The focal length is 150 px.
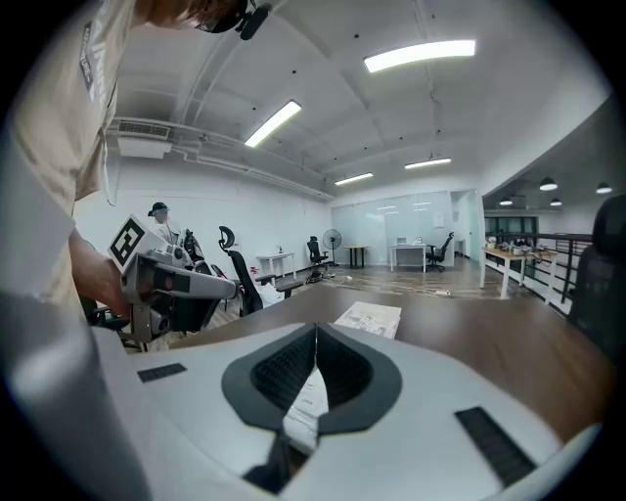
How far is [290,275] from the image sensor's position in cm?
447.4

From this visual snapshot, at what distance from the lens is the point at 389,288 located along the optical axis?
2.764 metres

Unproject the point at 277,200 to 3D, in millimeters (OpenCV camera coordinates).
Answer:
(-1184, -1540, 4198)

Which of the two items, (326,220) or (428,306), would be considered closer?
(428,306)

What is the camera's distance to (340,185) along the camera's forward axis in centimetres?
565.9

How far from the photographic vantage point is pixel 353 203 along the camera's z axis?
5.393 meters

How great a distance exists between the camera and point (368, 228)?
5.095 meters

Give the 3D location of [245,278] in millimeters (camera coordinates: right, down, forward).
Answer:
(-536, 202, 1044)

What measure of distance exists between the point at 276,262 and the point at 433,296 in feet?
12.329

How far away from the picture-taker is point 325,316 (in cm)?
53.7

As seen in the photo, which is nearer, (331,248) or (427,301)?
(427,301)

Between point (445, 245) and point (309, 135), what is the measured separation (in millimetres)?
4545

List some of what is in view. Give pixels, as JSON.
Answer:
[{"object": "pack", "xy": [305, 404]}]

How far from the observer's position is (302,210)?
499.7 cm

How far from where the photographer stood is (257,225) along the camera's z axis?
3689 mm

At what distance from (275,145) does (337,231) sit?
373.5cm

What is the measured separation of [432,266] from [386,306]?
4.314m

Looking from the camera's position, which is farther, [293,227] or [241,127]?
[293,227]
